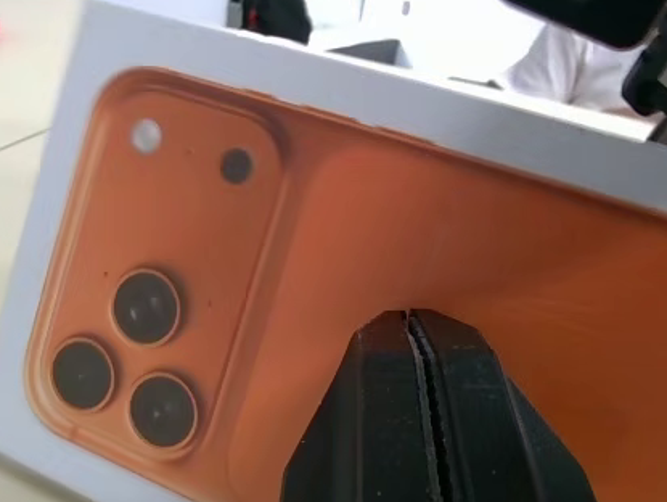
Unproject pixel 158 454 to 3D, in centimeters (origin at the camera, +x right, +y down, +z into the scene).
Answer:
(-3.6, 4.2, 12.8)

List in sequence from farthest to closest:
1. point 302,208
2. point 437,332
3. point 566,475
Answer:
point 302,208
point 437,332
point 566,475

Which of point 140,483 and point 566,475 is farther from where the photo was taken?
point 140,483

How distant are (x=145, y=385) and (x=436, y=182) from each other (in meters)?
0.069

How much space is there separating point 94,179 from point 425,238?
0.068 m

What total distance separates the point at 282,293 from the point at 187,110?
39 millimetres

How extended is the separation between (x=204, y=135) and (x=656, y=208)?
0.078 metres

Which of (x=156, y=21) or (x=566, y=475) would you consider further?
(x=156, y=21)

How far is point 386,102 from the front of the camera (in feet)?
0.350

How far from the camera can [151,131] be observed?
0.406 ft

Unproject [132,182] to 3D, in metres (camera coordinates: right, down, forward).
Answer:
(-0.039, -0.013, 0.125)

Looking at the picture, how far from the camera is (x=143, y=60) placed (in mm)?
123

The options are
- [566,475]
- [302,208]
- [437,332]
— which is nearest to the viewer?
[566,475]

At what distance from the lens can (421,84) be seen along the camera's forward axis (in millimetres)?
104

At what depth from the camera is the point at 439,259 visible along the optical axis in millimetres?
104

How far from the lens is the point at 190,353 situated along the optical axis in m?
0.122

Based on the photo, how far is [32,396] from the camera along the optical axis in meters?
0.134

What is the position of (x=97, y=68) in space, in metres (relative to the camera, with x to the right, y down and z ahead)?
(-0.046, -0.036, 0.127)

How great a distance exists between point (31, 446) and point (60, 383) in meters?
0.022

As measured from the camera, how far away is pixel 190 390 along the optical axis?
12.2cm

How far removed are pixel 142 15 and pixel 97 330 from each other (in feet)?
0.205

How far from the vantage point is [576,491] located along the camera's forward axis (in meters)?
0.061

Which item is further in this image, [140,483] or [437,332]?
[140,483]
